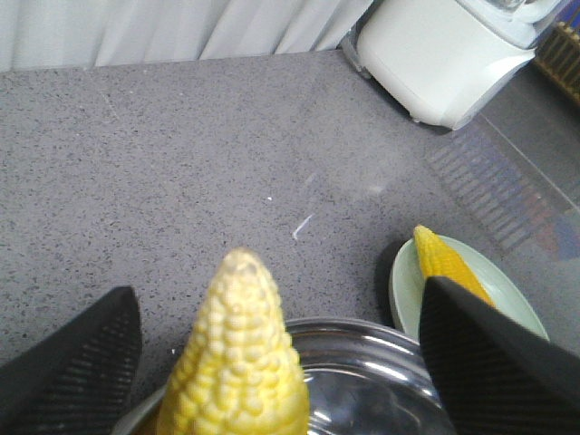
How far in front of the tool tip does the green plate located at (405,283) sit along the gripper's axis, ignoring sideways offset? It's 260 millimeters.
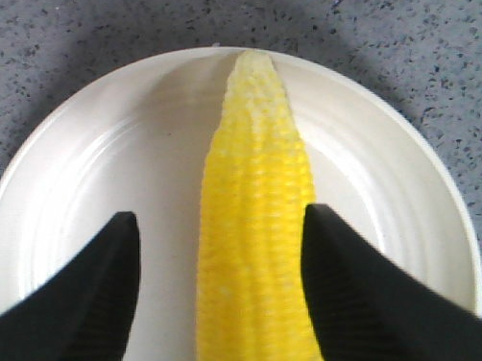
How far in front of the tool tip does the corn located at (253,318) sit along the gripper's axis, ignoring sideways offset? It's 26 millimeters.
